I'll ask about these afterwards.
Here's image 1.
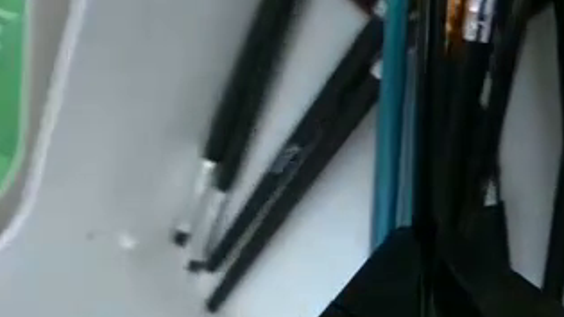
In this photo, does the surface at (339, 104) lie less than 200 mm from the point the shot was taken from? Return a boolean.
true

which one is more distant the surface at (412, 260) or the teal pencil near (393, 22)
the teal pencil near (393, 22)

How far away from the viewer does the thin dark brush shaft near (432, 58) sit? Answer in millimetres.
about 118 mm

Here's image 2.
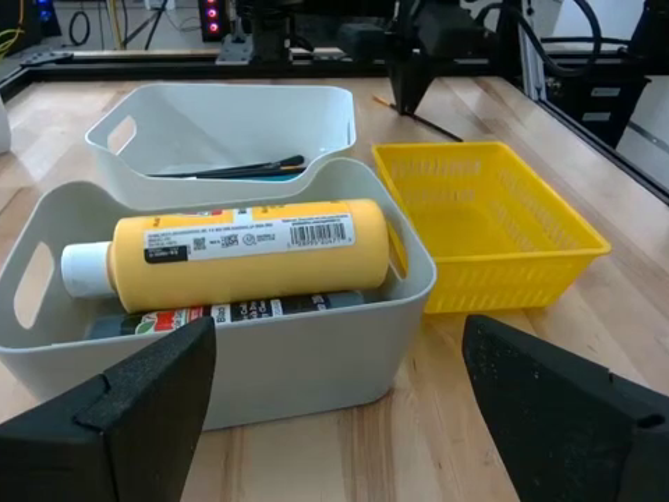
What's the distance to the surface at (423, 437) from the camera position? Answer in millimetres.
about 232 mm

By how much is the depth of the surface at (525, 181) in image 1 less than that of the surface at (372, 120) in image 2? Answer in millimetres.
436 mm

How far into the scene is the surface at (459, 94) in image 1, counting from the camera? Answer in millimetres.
about 120 mm

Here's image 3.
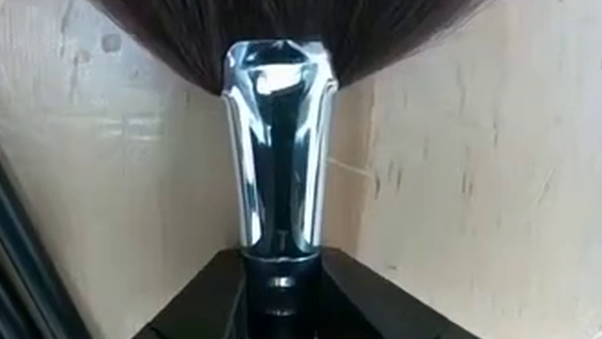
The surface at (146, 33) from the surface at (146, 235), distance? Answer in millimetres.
about 36 mm

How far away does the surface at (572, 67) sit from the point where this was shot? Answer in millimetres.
about 111 mm

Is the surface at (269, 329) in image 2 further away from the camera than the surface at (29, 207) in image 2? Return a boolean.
false

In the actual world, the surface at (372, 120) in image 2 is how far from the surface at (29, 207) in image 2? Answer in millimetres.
about 387 mm

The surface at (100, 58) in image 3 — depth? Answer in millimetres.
about 99 mm

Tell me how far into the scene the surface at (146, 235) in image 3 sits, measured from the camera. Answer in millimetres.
about 105 mm

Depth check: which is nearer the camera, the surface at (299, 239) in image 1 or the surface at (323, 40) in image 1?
the surface at (323, 40) in image 1

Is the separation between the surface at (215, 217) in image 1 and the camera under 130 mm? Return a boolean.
false

